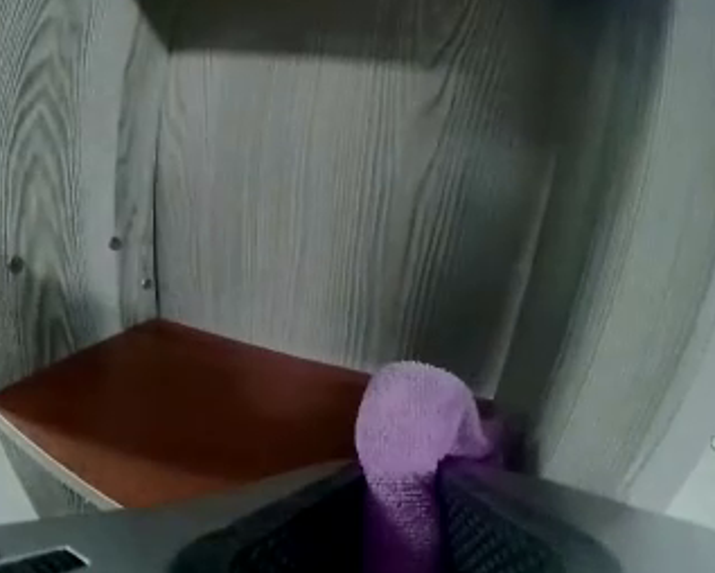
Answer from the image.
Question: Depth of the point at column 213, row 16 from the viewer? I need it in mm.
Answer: approx. 176 mm

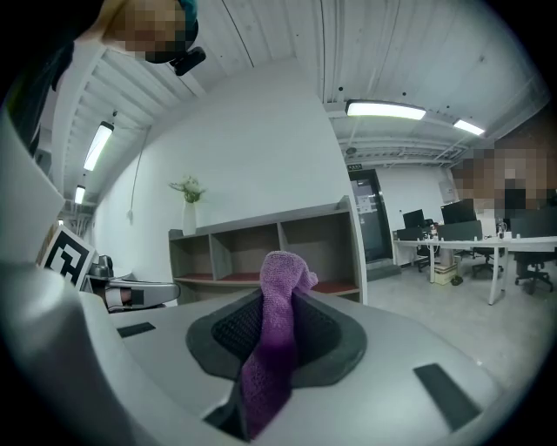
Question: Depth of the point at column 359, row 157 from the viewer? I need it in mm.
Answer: approx. 2647 mm

